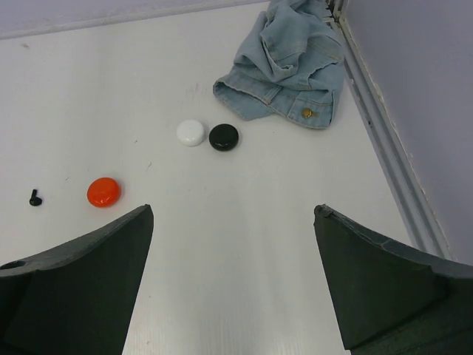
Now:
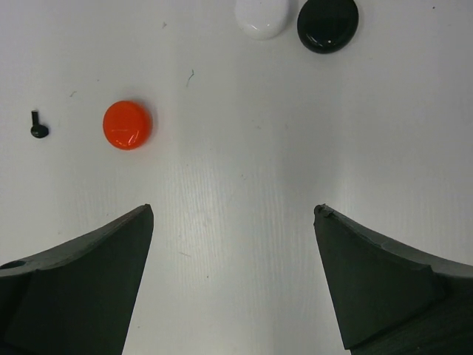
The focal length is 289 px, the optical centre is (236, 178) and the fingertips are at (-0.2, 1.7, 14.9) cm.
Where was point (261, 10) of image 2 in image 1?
[190, 132]
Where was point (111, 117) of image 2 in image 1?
[95, 186]
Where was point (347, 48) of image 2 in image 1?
[236, 149]
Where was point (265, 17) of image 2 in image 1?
[193, 134]
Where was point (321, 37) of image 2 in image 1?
[222, 143]
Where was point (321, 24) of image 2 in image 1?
[222, 137]
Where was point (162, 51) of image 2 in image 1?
[132, 153]
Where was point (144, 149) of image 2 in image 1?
[115, 206]
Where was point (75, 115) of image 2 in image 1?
[66, 190]
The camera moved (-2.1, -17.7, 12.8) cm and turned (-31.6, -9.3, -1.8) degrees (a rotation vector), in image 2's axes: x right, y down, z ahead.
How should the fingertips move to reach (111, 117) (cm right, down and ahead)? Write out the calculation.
In image 1: (95, 186)
Lens distortion: small
Corrected for the turn = (95, 186) rotated by (31.6, 9.3, 1.8) degrees = (136, 12)
Parallax in y = 12 - 117 = -105 px
Pixels from centre = 12 - 178 = -166 px
Depth = (focal length × move down - pixels from centre × move ahead) / parallax = (289 × (-17.7) - (-166) × 12.8) / (-105) = (-5115.3 - (-2124.8)) / (-105) = -2990.5 / (-105) = 28.5 cm
Right of the camera = (x - centre x) × depth / focal length = (111 - 236) × 28.5 / 289 = -12.3 cm
Down from the camera = (y - centre y) × depth / focal length = (117 - 178) × 28.5 / 289 = -6.0 cm
From the fingertips = (right, down, depth) - fingertips = (-12.3, -6.0, 28.5) - (-0.2, 1.7, 14.9) = (-12.1, -7.7, 13.6) cm
Is that point where the fingertips would close? no
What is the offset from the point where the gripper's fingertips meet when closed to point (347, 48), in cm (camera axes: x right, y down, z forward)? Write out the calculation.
In image 1: (236, 149)
Lens distortion: small
Corrected for the turn = (236, 149) rotated by (31.6, 9.3, 1.8) degrees = (295, -44)
Parallax in y = -44 - 48 = -92 px
Pixels from centre = -44 - 178 = -222 px
Depth = (focal length × move down - pixels from centre × move ahead) / parallax = (289 × (-17.7) - (-222) × 12.8) / (-92) = (-5115.3 - (-2841.6)) / (-92) = -2273.7 / (-92) = 24.7 cm
Right of the camera ≈ 9.6 cm
Down from the camera ≈ -11.3 cm
From the fingertips = (right, down, depth) - fingertips = (9.6, -11.3, 24.7) - (-0.2, 1.7, 14.9) = (9.8, -13.0, 9.8) cm
Is that point where the fingertips would close? no
